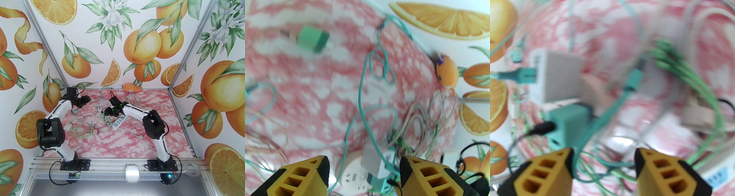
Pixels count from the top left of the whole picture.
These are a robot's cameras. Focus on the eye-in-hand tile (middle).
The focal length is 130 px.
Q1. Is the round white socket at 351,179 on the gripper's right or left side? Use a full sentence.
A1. Measured against the claw, the round white socket at 351,179 lies left.

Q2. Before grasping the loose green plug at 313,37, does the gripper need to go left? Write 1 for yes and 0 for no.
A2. 1

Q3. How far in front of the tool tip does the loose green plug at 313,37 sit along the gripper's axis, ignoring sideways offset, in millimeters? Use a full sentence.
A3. The along-axis distance from the fingertips to the loose green plug at 313,37 works out to 123 mm.

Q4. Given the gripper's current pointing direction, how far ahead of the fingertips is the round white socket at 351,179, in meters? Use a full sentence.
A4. Moving straight along its axis, the tool tip reaches the level of the round white socket at 351,179 after 0.057 m.

